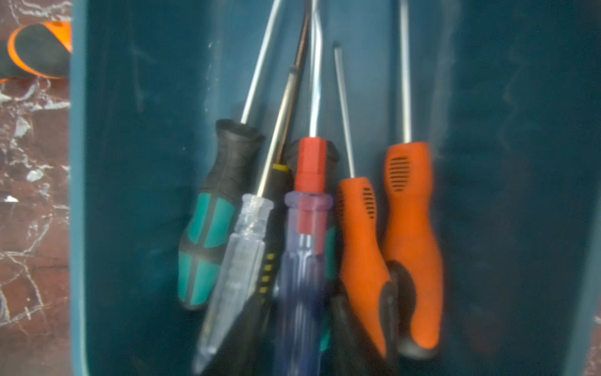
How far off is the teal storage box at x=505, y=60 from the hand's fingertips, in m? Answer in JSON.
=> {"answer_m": 0.131}
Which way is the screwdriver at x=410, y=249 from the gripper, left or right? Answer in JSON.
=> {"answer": "right"}
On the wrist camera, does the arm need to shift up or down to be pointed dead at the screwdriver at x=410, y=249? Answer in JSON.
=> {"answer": "up"}
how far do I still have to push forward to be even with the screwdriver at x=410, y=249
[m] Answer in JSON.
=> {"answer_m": 0.017}
